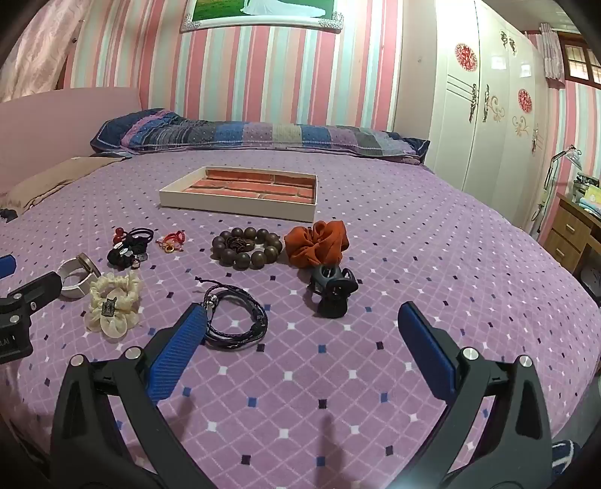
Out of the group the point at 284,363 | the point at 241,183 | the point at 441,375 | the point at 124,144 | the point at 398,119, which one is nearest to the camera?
the point at 441,375

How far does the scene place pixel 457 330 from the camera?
19.7 cm

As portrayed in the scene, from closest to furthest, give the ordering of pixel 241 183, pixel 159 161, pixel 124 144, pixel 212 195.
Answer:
pixel 212 195 → pixel 241 183 → pixel 159 161 → pixel 124 144

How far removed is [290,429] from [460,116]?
1.76 meters

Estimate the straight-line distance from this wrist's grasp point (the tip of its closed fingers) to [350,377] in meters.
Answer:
0.09

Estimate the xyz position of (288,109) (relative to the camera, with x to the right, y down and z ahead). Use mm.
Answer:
(-94, -1037, 1653)

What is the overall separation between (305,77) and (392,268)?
1800 millimetres

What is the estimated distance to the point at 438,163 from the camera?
1293 millimetres

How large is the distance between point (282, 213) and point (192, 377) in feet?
1.05

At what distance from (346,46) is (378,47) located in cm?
28.2

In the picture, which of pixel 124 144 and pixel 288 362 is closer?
pixel 288 362

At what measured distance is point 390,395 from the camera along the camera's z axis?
149 mm

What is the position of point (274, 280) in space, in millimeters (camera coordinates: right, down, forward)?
(-30, 48, 266)

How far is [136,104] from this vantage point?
1403 mm

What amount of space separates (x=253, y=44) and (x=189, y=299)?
199.9cm

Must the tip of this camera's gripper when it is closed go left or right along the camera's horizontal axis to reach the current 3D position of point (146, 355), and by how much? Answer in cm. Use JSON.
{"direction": "left", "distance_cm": 5.6}

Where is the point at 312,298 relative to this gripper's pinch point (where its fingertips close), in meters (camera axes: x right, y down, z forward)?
(0.012, 0.027, 0.115)

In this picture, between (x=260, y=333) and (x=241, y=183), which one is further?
(x=241, y=183)

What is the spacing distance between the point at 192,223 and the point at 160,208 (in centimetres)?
12.7

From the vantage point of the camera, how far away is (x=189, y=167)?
76.6 cm

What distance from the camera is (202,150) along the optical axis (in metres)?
1.12

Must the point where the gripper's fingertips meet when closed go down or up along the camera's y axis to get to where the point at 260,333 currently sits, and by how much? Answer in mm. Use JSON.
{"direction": "down", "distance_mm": 46}

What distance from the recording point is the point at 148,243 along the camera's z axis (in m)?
0.30

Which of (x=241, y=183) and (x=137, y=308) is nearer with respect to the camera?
(x=137, y=308)

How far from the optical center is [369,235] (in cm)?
39.9

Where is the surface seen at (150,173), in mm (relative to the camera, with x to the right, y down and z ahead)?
(-542, -237, 690)

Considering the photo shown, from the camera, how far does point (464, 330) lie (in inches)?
7.71
